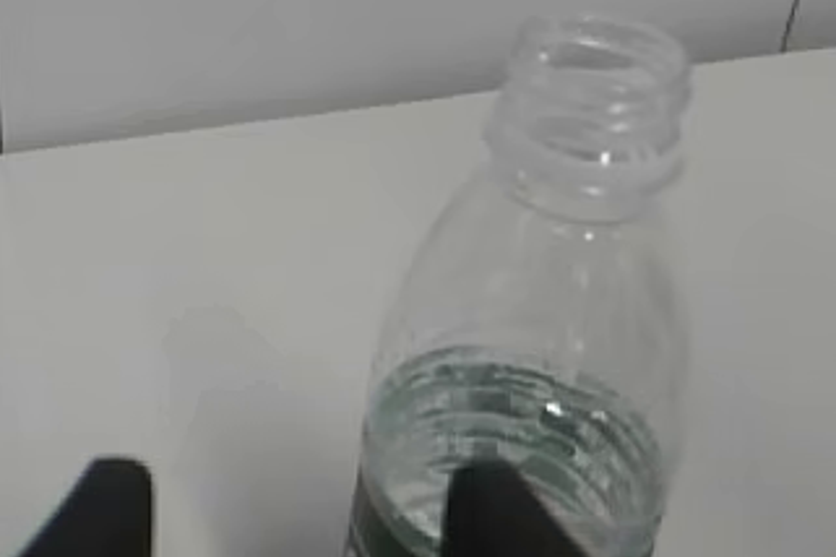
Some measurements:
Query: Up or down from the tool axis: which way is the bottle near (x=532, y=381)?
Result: Down.
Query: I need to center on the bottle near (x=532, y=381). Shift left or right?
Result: Right.
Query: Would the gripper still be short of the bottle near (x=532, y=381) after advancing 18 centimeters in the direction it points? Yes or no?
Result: No.
